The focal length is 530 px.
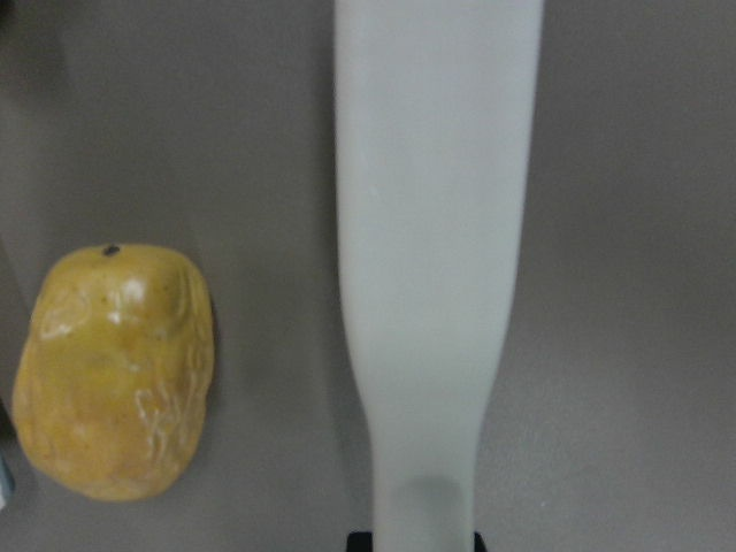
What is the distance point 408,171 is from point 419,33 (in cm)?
2.5

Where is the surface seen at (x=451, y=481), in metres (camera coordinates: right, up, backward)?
(0.019, -0.048, -0.122)

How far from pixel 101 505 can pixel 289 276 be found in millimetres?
135

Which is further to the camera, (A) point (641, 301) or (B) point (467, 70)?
(A) point (641, 301)

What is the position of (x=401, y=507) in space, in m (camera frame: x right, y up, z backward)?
(0.008, -0.054, -0.124)

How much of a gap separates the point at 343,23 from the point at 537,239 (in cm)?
12.4

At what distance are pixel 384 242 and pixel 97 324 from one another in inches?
3.92

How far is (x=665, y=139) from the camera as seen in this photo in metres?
0.190

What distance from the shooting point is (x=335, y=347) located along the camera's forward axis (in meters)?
0.211

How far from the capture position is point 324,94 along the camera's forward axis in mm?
184

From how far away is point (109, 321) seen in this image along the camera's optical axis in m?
0.159

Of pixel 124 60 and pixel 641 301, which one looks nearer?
pixel 124 60

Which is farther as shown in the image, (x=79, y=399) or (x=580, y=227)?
(x=580, y=227)

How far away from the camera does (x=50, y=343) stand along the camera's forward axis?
0.522 feet

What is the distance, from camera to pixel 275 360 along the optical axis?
0.212 metres

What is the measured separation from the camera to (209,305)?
0.655 ft

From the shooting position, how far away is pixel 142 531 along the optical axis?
0.235m

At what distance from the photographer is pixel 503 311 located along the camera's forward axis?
0.118 meters

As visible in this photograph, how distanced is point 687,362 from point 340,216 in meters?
0.177

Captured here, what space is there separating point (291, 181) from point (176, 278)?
5.3 centimetres

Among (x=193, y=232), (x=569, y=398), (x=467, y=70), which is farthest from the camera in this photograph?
(x=569, y=398)

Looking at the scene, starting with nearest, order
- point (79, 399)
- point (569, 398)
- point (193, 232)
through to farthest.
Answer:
1. point (79, 399)
2. point (193, 232)
3. point (569, 398)

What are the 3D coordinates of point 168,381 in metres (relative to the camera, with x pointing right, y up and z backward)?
(-0.066, -0.035, -0.176)
